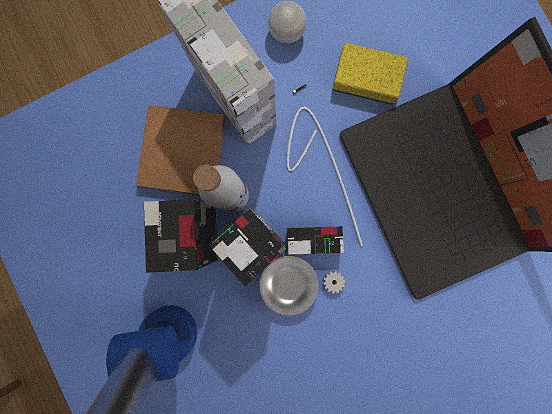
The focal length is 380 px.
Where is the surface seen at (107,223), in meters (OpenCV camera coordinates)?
(-0.299, 0.030, 0.678)

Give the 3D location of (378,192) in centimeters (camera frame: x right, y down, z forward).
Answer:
(17.7, -2.6, 66.1)

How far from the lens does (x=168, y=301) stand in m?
0.668

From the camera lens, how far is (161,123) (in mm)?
665

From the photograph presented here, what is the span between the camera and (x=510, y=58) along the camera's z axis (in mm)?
529

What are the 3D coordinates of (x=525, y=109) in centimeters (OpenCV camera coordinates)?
(35.2, -13.8, 53.9)

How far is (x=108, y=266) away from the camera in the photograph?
26.51 inches

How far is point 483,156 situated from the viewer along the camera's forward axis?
0.662 m

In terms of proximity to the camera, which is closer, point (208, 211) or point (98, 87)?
point (208, 211)

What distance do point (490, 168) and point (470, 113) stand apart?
0.330 feet

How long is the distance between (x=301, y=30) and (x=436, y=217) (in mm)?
392

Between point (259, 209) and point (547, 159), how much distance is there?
17.28 inches

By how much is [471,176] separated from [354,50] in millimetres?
296

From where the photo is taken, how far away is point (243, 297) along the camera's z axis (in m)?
0.666

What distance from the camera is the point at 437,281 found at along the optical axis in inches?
25.61

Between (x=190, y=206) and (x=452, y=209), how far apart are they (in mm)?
442

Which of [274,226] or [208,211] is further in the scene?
[274,226]

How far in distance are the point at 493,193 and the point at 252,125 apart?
0.427 meters

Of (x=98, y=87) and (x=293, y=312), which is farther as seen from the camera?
(x=98, y=87)

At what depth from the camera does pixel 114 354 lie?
509 mm

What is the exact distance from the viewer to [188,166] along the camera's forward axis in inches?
25.98
